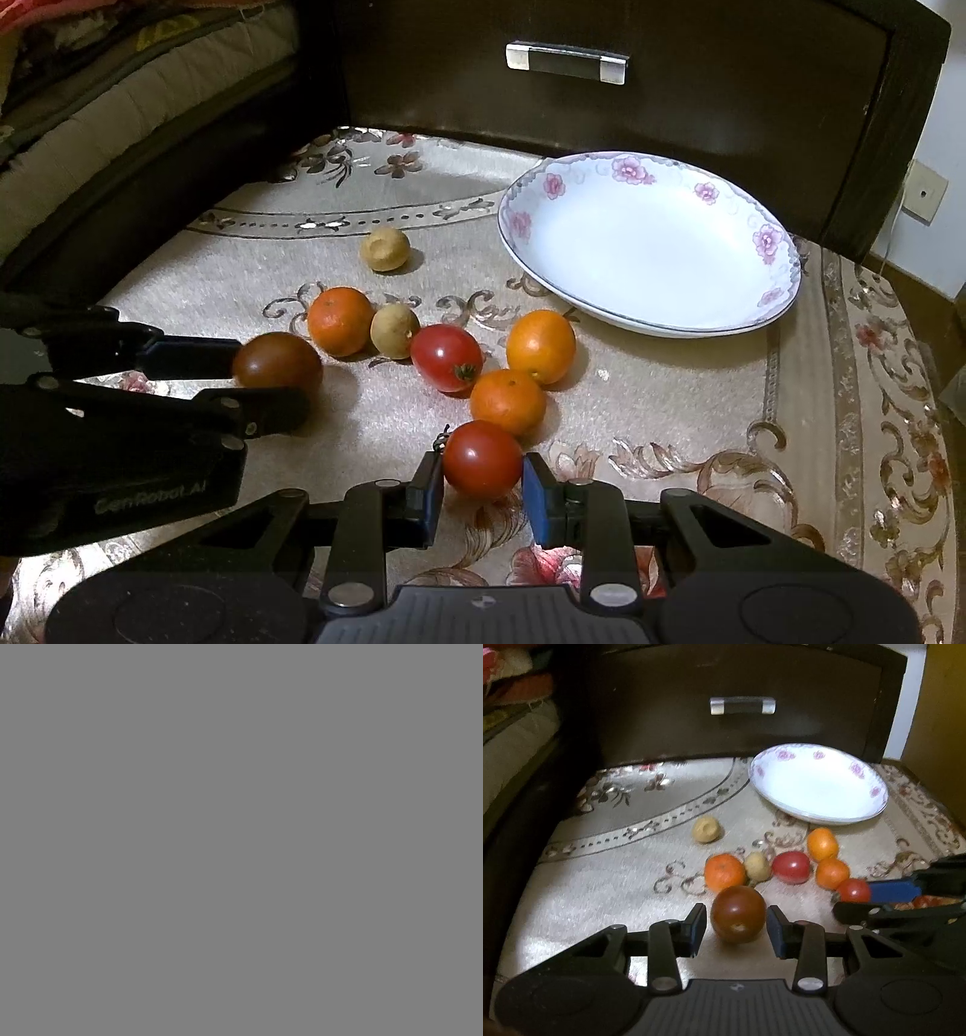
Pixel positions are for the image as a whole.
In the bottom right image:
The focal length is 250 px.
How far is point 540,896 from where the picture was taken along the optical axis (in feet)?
0.643

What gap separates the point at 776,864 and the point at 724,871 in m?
0.047

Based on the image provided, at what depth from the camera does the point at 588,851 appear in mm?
243

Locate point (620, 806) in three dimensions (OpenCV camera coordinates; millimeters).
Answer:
(-135, -44, 300)

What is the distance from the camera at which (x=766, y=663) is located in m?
0.271

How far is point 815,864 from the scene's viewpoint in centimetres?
22.6

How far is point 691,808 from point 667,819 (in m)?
0.032

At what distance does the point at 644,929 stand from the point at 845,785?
30.3 cm

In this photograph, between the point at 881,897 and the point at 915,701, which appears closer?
the point at 881,897

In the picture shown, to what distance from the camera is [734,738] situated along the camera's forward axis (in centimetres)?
35.3

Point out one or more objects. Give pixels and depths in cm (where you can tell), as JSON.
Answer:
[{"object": "yellow panel", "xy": [961, 721]}, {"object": "dark brown-red tomato", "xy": [737, 914], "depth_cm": 14.1}]

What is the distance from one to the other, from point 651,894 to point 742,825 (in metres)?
0.123

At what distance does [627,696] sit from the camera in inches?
11.31

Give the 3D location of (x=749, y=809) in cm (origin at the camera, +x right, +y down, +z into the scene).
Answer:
(2.9, -3.6, 29.1)

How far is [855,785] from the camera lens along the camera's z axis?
30.5 centimetres

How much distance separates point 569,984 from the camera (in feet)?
0.158

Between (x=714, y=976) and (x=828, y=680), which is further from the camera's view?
(x=828, y=680)

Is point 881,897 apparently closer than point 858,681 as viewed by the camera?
Yes
